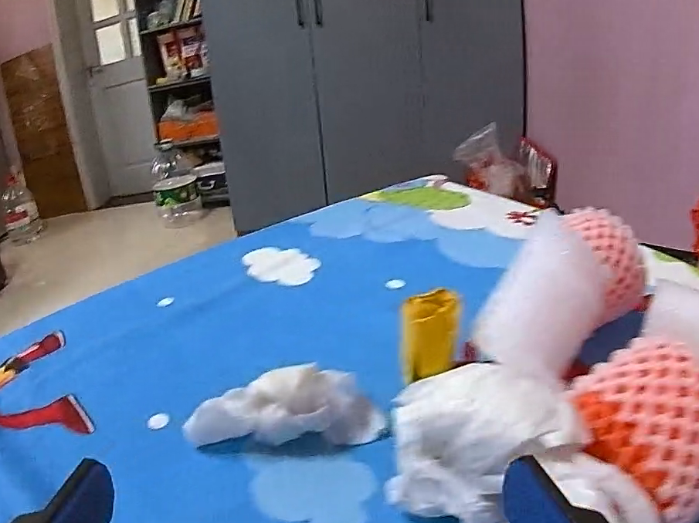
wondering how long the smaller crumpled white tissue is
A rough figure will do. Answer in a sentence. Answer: I'd say 9 centimetres.
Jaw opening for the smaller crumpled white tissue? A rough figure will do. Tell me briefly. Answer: Maybe 4 centimetres.
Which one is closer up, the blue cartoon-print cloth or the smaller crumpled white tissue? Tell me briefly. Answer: Closer: the smaller crumpled white tissue
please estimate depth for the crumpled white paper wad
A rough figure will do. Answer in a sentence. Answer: That's 17 centimetres.
